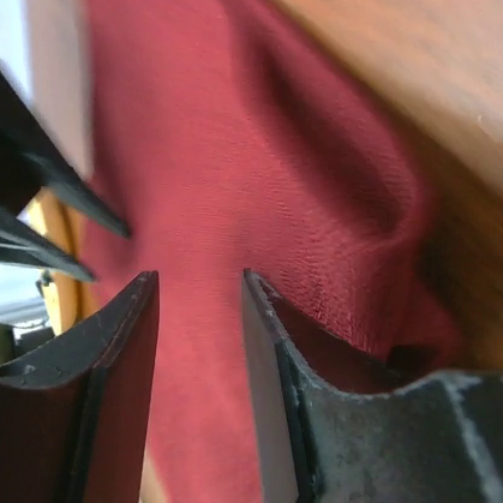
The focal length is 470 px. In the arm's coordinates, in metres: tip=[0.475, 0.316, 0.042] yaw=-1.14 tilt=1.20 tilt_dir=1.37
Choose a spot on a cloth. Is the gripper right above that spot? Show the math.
Cloth: pixel (245, 155)
Going straight down, the gripper lands at: (257, 267)
Gap right in the picture ≈ -0.007 m
Gap up in the picture ≈ 0.036 m
Picture right, in the arm's axes = (cos(yaw), sin(yaw)) = (cos(-1.14), sin(-1.14)) = (0.418, -0.909)
Picture up, in the arm's axes = (-sin(yaw), cos(yaw)) = (0.909, 0.418)
Move = gap right · picture right + gap up · picture up = -0.007 · (0.418, -0.909) + 0.036 · (0.909, 0.418) = (0.030, 0.021) m
Target = tip + move = (0.475, 0.316) + (0.030, 0.021) = (0.505, 0.337) m
Length of the move = √(0.030² + 0.021²) = 0.037 m
Lined up (within 0.02 m)? 0.037 ≥ 0.02, so no
